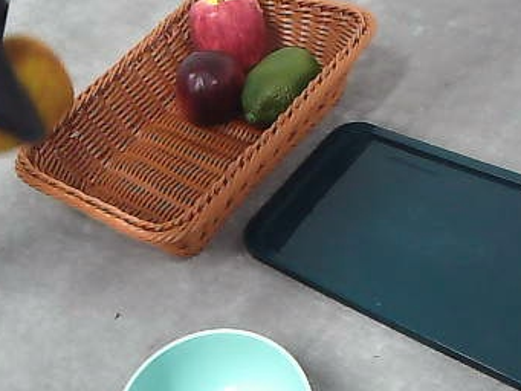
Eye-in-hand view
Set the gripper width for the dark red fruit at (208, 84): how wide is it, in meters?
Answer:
About 0.055 meters.
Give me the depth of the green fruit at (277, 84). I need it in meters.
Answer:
About 0.559 meters.
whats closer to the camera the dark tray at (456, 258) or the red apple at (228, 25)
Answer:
The dark tray.
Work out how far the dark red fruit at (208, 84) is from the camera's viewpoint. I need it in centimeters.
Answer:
About 57.3 centimeters.
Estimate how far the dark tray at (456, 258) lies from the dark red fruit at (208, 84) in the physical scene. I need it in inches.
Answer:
About 9.7 inches.
